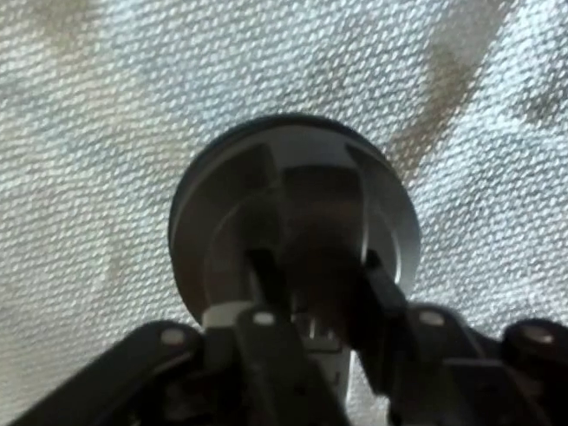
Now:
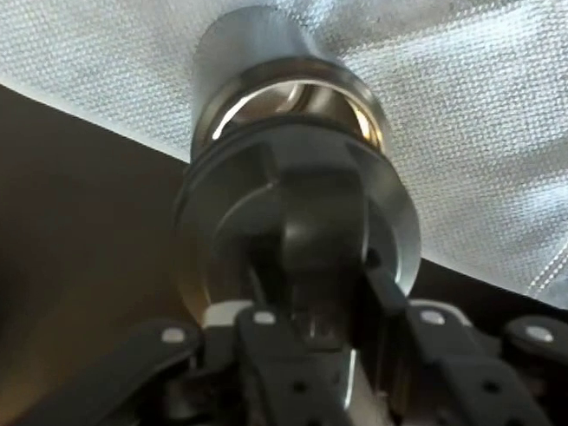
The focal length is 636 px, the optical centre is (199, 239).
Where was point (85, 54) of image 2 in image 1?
out of view
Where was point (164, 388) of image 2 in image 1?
on the gripper
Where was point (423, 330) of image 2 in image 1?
on the gripper
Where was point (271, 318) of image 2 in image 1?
on the gripper
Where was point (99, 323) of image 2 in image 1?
out of view
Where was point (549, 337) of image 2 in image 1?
on the gripper
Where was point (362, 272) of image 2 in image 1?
on the gripper
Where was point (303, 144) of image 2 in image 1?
moved
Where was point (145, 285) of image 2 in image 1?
out of view
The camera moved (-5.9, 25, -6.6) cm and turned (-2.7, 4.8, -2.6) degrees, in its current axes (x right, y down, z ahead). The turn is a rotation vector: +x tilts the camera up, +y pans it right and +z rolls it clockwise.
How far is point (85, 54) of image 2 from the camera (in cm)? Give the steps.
Same point in image 1: out of view, so can't triangulate
Depth: about 43.9 cm
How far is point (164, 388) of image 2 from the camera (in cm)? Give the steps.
Same point in image 1: it moves with the camera, so can't triangulate
Depth: about 11.2 cm
